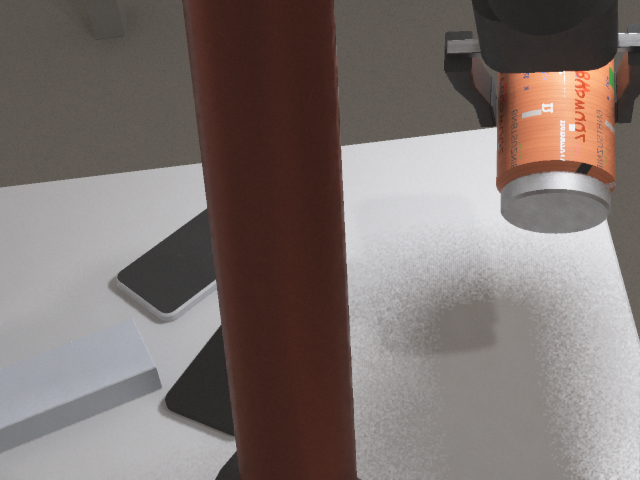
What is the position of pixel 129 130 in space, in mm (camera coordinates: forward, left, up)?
(2530, 321, 184)

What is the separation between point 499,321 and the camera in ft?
3.659

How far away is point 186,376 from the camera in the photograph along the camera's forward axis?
3.615 feet

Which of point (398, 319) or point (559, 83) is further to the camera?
point (398, 319)

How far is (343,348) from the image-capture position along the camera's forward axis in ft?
2.508

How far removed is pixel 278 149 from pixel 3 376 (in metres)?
0.506

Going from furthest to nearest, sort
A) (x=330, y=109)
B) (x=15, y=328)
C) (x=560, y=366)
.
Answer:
1. (x=15, y=328)
2. (x=560, y=366)
3. (x=330, y=109)

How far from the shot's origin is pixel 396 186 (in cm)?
123.3

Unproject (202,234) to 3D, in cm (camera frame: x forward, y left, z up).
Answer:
(120.7, 9.4, 0.4)

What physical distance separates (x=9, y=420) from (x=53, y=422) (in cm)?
3.2

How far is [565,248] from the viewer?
1.161 metres

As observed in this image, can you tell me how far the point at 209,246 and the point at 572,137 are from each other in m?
0.367

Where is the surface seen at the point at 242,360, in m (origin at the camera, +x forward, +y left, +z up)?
(0.756, 0.039, -0.061)

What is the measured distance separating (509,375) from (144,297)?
0.952 ft

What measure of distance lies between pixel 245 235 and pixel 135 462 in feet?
1.340

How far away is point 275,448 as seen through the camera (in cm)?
78.6

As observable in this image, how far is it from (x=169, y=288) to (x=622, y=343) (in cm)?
34.8

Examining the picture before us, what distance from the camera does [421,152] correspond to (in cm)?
125.9

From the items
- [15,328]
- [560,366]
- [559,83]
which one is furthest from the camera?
[15,328]

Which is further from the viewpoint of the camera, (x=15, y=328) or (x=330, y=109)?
(x=15, y=328)

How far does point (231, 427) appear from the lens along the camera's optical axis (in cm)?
106.3

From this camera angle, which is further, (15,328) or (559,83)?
(15,328)

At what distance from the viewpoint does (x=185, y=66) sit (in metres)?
2.638
